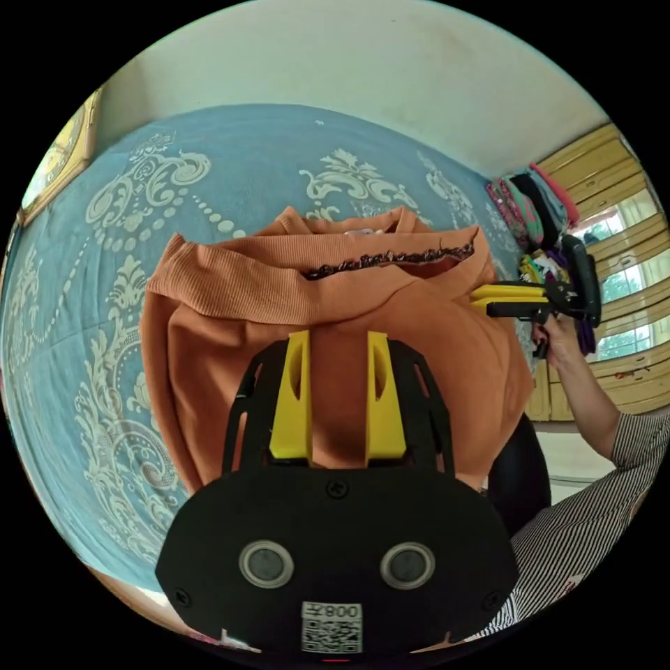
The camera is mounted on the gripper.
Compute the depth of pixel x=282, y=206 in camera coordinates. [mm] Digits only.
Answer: 296
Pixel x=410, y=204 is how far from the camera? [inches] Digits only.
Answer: 17.3
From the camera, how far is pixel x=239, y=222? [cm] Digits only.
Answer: 26.4
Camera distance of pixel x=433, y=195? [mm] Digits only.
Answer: 512
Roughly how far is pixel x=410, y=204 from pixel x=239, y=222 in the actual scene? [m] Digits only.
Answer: 0.442
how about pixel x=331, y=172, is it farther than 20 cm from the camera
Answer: Yes
